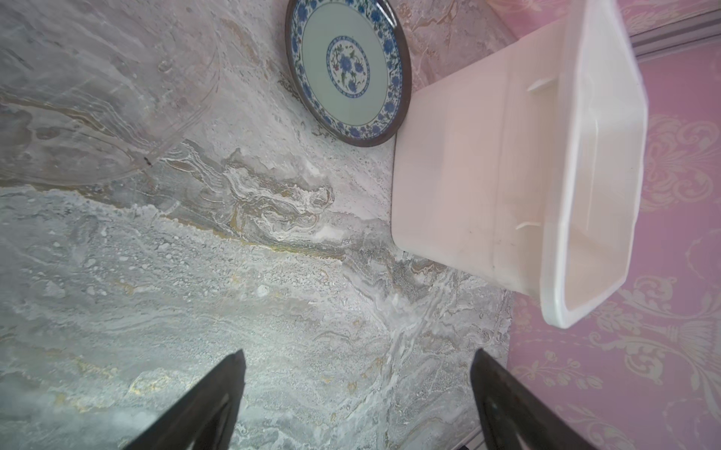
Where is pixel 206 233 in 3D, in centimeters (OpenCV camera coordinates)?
(-11.8, 0.9, 19.8)

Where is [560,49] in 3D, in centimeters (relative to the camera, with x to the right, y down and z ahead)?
(13.3, -10.5, 16.5)

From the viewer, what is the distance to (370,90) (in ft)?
0.922

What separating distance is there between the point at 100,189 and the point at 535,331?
770 millimetres

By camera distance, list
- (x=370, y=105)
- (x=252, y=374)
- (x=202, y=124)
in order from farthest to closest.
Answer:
1. (x=370, y=105)
2. (x=252, y=374)
3. (x=202, y=124)

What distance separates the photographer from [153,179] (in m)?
0.176

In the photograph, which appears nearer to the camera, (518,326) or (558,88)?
(558,88)

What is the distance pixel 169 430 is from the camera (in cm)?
6.0

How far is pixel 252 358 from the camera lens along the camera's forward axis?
0.228 meters

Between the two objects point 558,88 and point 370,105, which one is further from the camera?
point 370,105

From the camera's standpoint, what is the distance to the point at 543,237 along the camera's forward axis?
0.166m

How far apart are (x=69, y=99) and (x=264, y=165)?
11.7 centimetres

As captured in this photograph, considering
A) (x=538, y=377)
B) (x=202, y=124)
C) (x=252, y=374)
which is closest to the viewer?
(x=202, y=124)

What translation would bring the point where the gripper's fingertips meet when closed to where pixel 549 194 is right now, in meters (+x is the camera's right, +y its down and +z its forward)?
(0.124, -0.067, 0.069)

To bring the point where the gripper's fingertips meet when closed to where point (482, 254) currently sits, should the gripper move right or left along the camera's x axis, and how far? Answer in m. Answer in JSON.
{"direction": "right", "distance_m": 0.108}

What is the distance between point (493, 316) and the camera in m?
0.518

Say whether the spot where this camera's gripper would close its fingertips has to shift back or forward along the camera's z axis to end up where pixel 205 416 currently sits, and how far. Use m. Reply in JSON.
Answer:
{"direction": "back", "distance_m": 0.023}

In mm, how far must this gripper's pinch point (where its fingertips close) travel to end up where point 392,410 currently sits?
326

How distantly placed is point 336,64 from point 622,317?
660 millimetres

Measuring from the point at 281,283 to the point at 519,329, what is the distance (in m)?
0.635

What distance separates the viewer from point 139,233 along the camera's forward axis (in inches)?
6.84

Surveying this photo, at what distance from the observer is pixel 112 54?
15.9 cm

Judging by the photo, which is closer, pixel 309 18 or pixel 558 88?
pixel 558 88

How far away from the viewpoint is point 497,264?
0.678 feet

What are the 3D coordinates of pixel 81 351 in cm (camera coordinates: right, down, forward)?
(-17.7, 7.8, 16.1)

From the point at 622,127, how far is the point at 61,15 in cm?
57.8

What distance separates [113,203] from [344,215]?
0.183m
